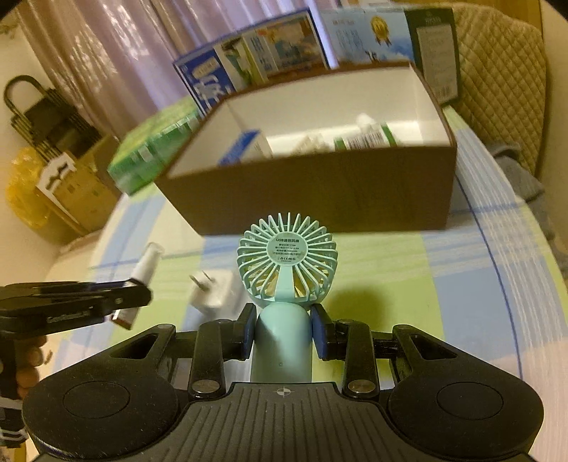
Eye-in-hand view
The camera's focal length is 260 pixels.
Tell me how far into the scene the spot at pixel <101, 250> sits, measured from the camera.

Around 50.0 centimeters.

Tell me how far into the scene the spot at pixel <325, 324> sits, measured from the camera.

Around 10.5 centimeters.

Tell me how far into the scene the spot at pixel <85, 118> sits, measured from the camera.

Around 138.9 centimeters.

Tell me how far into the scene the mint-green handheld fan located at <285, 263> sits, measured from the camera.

Around 13.9 centimeters.

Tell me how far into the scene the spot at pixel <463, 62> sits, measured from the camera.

Around 38.7 centimeters.

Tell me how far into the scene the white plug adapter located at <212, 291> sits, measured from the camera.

Around 29.0 centimeters.

